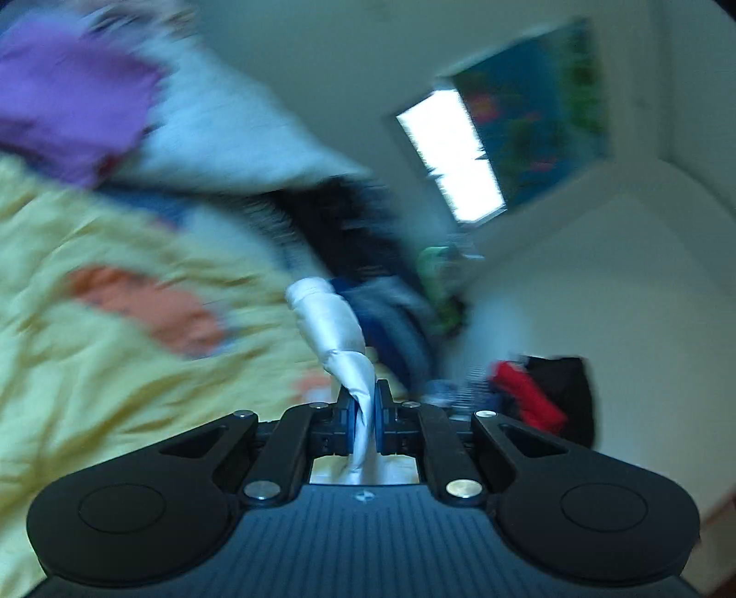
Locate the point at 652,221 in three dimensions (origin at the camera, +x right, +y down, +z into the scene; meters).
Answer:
(2.498, -0.745, 2.142)

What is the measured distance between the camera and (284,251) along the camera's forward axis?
681mm

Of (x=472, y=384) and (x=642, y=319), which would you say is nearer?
(x=472, y=384)

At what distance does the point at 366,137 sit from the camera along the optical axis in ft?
5.675

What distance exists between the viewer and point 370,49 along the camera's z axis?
134.9 cm

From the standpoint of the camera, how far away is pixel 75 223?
23.1 cm

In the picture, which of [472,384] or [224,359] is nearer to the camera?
[224,359]

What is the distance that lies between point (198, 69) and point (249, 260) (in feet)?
1.620

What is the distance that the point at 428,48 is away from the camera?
4.545 ft

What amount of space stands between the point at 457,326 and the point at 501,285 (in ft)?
1.778

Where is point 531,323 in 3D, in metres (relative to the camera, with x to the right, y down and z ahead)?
(1.273, 0.124, 2.417)

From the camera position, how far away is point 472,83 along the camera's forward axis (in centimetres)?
157.1

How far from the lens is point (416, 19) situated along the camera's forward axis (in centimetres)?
124.8

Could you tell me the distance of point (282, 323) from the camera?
0.491m

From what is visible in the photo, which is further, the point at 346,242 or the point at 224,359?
the point at 346,242

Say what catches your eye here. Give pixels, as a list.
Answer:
- white quilted garment (331, 317)

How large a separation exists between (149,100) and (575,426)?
2074mm

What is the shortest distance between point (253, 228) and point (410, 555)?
64.1cm
